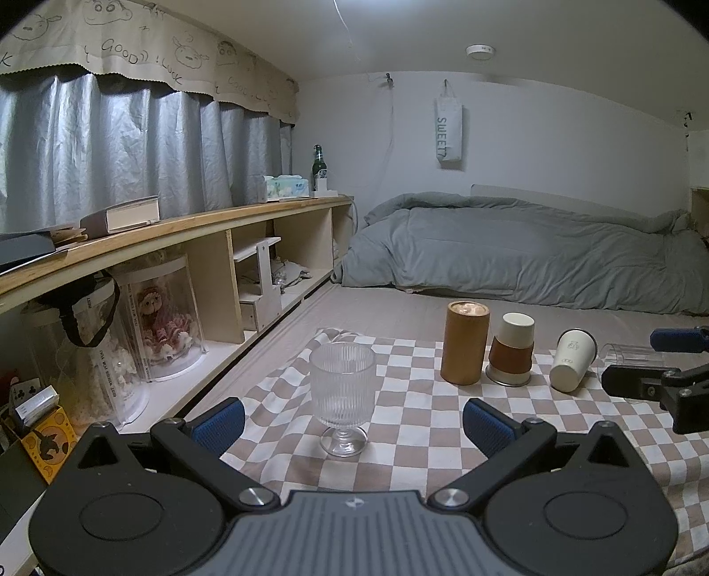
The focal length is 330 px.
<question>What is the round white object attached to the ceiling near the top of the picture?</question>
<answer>It looks like a smoke detector.</answer>
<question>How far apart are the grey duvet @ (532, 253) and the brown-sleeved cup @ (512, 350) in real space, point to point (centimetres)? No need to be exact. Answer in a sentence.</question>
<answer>The 3D distance between the grey duvet @ (532, 253) and the brown-sleeved cup @ (512, 350) comes to 81 cm.</answer>
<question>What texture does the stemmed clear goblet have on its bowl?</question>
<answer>vertical ribs</answer>
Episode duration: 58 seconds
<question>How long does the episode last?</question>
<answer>The episode lasts 58 seconds.</answer>
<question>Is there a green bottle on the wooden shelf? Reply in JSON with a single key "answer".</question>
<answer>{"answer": "yes"}</answer>
